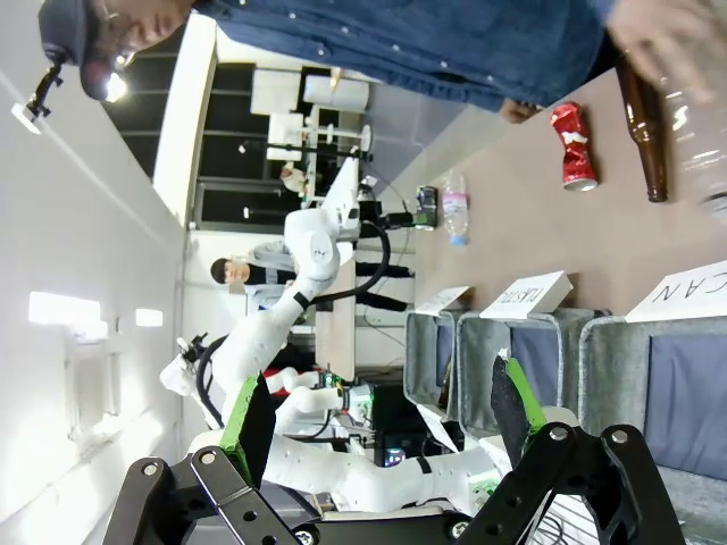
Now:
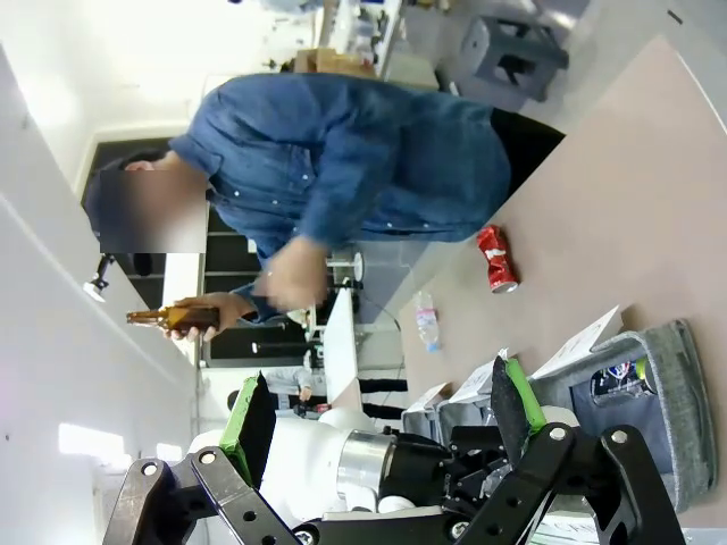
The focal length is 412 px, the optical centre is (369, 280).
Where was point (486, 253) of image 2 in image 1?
[564, 136]
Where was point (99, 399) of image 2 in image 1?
[77, 262]
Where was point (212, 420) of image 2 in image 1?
[198, 284]
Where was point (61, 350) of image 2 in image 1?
[39, 211]
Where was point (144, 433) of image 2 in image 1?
[124, 299]
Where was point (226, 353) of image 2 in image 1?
[217, 216]
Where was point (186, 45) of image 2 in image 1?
out of view
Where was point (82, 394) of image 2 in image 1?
[59, 258]
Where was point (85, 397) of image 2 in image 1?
[62, 261]
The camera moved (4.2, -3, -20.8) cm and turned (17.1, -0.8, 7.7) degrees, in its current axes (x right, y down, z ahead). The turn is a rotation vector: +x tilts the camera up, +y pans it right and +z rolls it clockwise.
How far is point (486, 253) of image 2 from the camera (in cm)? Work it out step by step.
In image 1: (564, 136)
Lens distortion: too large to triangulate
Depth by eye ≈ 77.8 cm
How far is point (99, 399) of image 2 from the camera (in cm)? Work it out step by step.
In image 1: (77, 262)
Lens distortion: too large to triangulate
Depth by eye ≈ 243.6 cm
